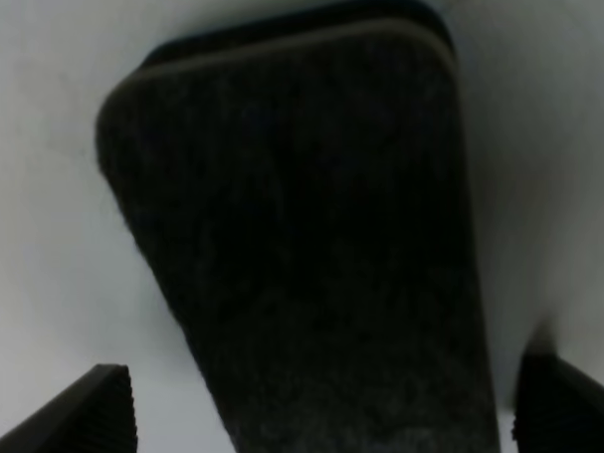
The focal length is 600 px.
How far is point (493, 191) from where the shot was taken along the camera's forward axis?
98mm

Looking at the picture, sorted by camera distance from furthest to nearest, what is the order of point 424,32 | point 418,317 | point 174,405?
point 174,405 → point 418,317 → point 424,32

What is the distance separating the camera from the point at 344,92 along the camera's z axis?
0.258 ft

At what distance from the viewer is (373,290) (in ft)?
0.31

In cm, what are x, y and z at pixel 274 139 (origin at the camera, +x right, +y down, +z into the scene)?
(-0.4, -1.2, 8.3)

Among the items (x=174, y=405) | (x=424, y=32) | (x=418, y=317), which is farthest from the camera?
(x=174, y=405)

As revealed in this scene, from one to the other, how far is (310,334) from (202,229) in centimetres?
2.6

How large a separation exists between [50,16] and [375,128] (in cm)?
4.9

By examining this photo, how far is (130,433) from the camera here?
0.12 metres

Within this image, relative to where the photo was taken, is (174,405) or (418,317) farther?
(174,405)

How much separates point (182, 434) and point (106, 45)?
0.287ft

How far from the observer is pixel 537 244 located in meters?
0.10

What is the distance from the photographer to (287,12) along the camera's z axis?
86 millimetres

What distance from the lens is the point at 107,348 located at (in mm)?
125

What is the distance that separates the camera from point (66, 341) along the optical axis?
124 millimetres

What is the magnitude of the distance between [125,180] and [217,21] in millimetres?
26

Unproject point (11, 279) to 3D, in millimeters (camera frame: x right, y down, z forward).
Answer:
(-54, 10, 115)

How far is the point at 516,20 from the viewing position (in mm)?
83

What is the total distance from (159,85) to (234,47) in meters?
0.01

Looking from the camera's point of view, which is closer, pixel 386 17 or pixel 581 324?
pixel 386 17

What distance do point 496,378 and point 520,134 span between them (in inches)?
2.10

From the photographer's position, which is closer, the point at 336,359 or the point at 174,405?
the point at 336,359

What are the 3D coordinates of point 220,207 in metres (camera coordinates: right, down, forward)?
(-0.012, -0.003, 0.090)
